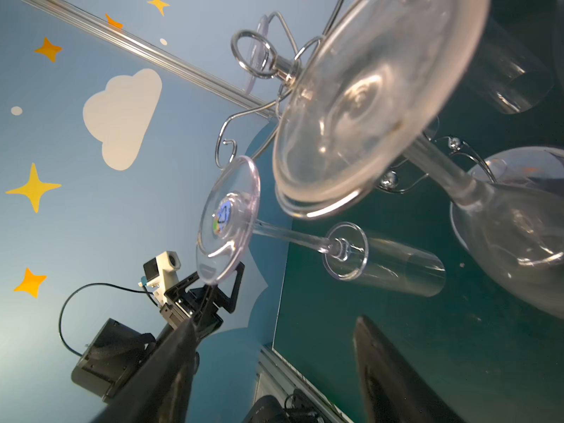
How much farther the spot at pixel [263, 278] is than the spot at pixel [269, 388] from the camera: 122 mm.
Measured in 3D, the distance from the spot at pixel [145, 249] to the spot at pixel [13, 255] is 271 mm.
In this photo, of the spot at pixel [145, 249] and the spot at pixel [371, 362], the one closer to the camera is the spot at pixel [371, 362].
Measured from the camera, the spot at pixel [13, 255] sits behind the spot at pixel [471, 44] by 478 mm.
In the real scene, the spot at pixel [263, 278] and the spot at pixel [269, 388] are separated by 274 mm, point to point.
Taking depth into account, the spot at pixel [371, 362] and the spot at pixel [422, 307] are 356 mm apart.
